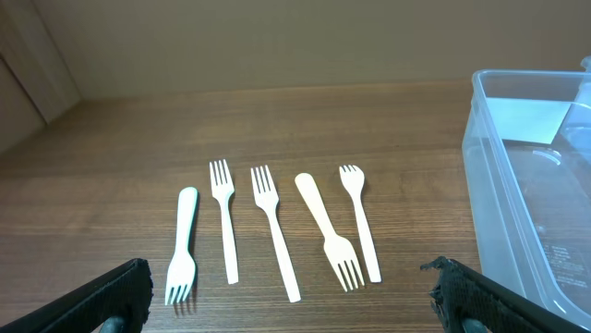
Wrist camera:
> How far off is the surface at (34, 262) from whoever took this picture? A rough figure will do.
Somewhere near 31 cm.
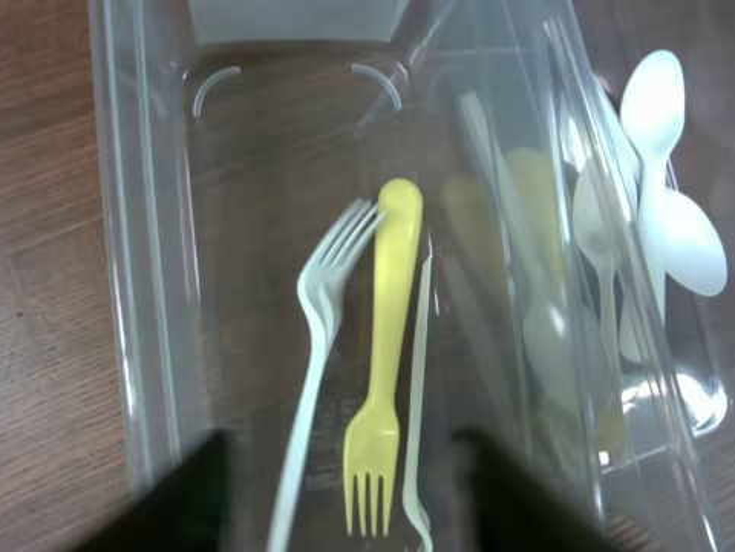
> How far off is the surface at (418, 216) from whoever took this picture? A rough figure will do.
Somewhere near 24 cm.
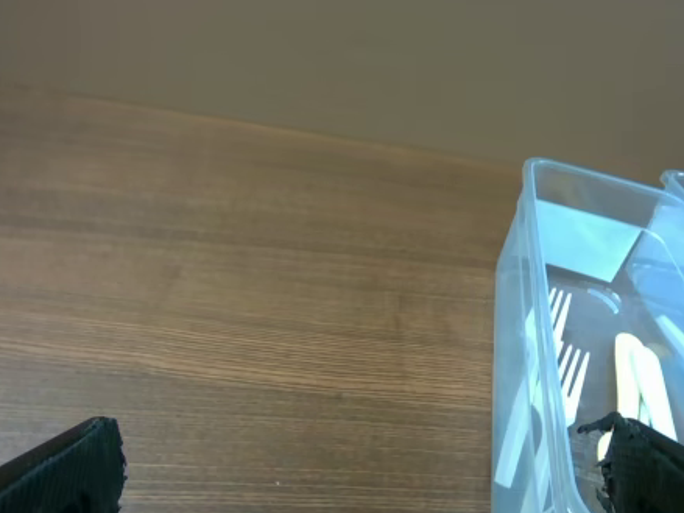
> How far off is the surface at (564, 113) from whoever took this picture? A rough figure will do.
Somewhere near 59 cm.
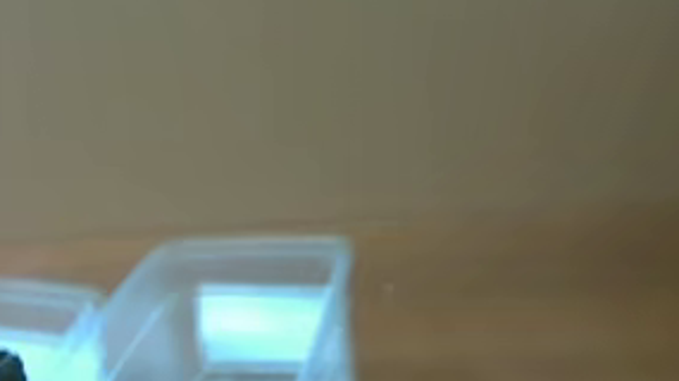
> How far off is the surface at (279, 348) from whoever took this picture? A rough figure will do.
Somewhere near 51 cm.
